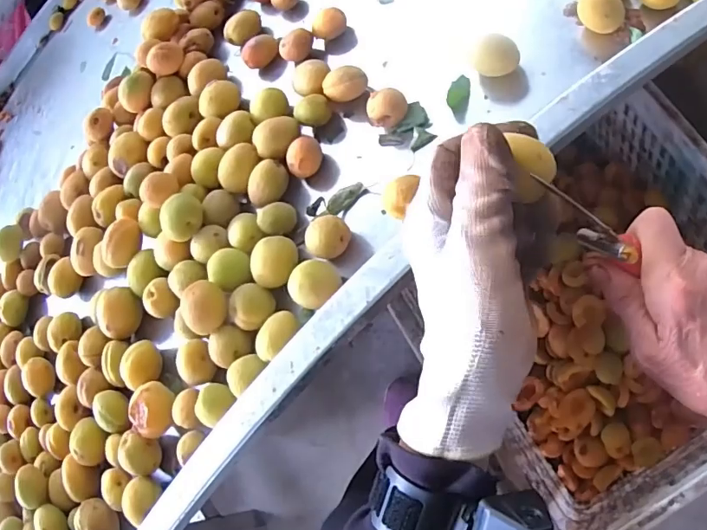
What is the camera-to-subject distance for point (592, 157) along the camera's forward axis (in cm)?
69.7

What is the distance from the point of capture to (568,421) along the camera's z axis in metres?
0.586

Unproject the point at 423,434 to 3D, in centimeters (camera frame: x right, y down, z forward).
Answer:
(3.1, 8.0, 24.2)

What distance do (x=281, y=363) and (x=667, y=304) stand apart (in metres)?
0.251

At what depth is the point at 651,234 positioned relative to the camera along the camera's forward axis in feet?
0.788

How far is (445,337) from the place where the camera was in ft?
0.775

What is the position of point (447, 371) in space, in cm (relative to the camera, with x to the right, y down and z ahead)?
(4.2, 4.8, 23.5)

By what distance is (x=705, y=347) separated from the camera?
0.222 metres

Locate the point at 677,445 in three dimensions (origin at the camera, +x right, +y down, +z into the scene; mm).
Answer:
(393, 221, 541)

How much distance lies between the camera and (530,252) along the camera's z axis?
25.2cm

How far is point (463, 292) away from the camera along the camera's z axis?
227mm

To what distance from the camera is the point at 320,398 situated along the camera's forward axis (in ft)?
2.640

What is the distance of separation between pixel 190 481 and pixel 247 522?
553 mm

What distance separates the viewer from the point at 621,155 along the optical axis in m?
0.636
